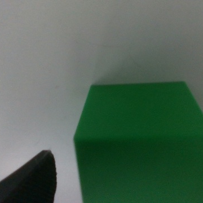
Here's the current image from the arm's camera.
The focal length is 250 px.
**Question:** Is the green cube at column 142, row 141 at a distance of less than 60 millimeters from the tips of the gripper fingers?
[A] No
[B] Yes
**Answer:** [B] Yes

